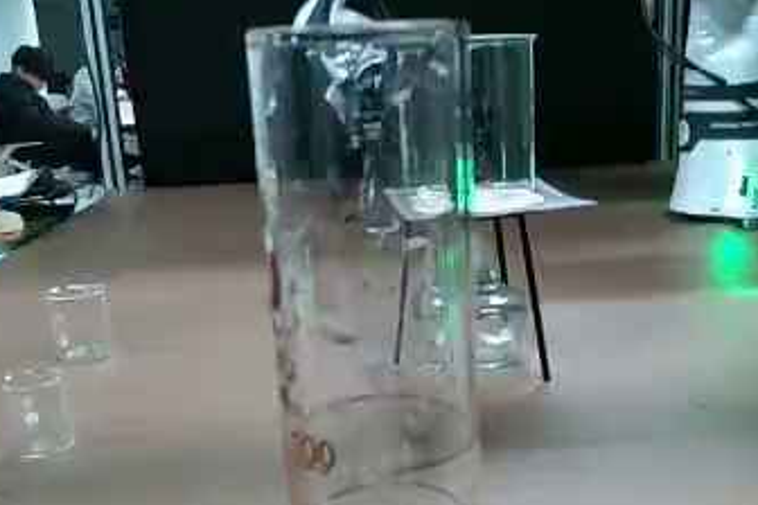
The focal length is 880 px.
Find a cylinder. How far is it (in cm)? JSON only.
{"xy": [357, 107], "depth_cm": 11.6}
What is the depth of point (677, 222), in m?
1.217
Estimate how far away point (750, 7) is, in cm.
114.1
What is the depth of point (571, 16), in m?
1.757
